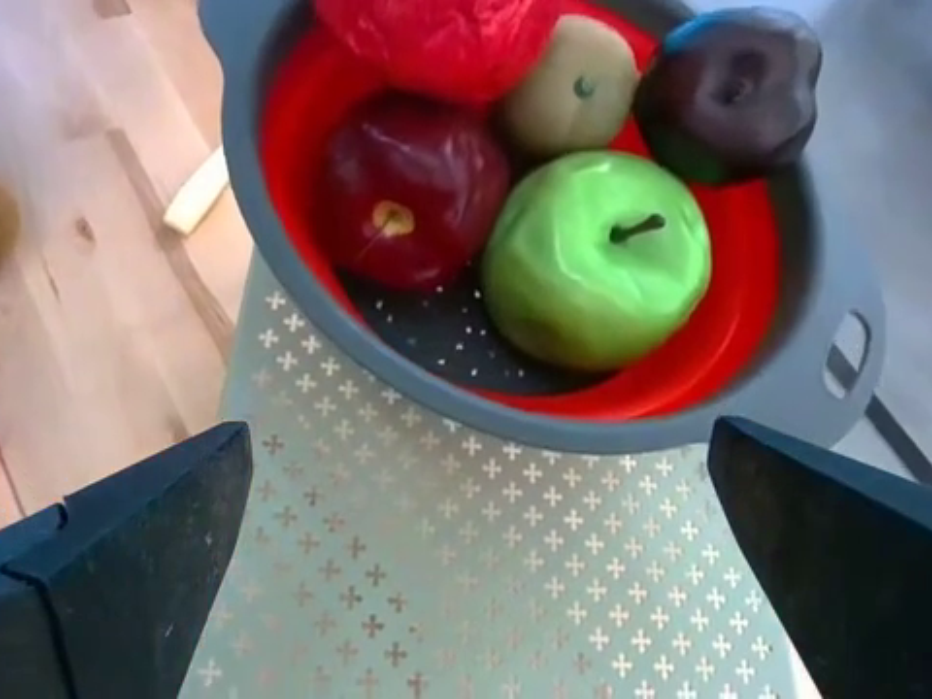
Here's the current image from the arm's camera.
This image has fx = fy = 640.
How far does the dark red apple at pixel x=412, y=167 sit from the gripper fingertips in cm? Answer: 11 cm
Where is the green apple at pixel x=599, y=253 left-right relative to the gripper fingers, and how far in cm? Answer: 4 cm right
If we only count the gripper's forward direction, how far is the green apple at pixel x=599, y=253 from the fingertips in cm? Answer: 10 cm
